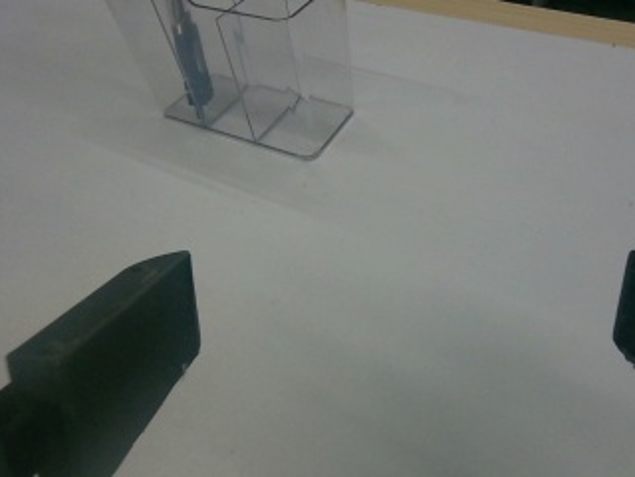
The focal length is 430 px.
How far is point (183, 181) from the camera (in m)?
0.259
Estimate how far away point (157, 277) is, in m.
0.074
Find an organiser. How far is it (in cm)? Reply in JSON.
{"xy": [243, 60], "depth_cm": 22.4}
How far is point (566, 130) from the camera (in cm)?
26.9
